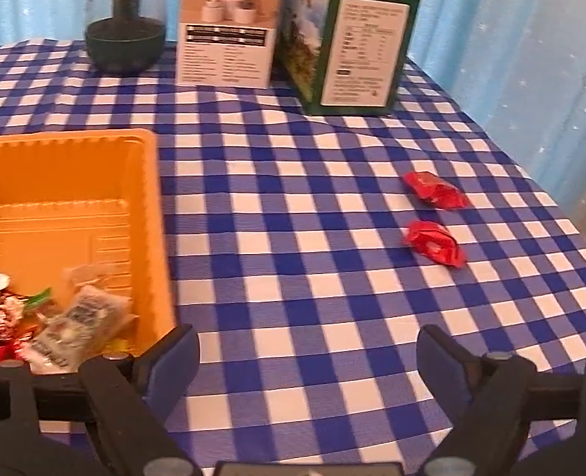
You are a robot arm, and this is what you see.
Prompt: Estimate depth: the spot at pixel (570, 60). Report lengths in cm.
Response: 85.4

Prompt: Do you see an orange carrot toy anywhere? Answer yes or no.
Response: No.

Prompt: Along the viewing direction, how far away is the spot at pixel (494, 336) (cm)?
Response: 40.0

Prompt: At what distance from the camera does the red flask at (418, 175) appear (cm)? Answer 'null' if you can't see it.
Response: null

